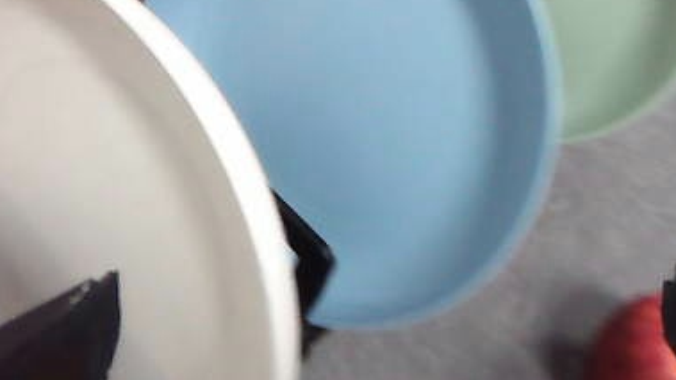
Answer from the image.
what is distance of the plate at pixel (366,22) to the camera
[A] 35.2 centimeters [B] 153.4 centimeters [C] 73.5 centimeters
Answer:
[A]
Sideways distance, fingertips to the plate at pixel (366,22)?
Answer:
Left by 1.3 centimeters.
